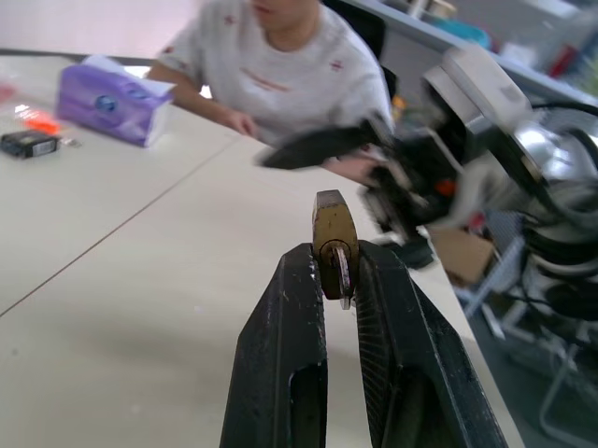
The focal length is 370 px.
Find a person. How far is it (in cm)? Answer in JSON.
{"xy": [289, 57], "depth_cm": 77.9}
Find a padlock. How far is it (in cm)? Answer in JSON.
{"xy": [334, 234], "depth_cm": 9.7}
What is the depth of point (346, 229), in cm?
9.9
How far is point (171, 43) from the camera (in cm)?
84.7
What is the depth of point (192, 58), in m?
0.838
